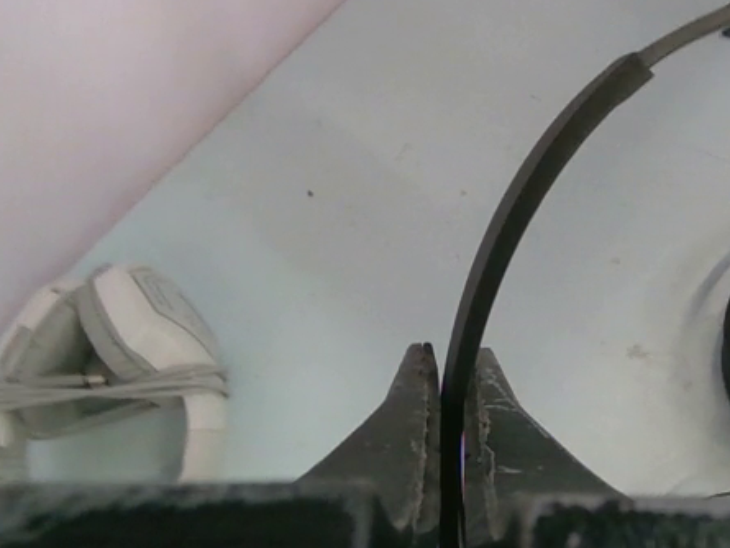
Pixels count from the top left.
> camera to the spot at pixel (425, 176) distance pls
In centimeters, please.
Roughly 58.4 centimeters.
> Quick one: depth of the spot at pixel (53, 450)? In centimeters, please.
It's roughly 59.3 centimeters from the lens.
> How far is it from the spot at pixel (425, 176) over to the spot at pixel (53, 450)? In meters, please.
Around 0.367 meters.
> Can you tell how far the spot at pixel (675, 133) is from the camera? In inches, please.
20.5 inches, roughly.
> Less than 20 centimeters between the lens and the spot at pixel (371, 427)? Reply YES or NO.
YES.
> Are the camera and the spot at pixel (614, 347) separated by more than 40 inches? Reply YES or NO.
NO.
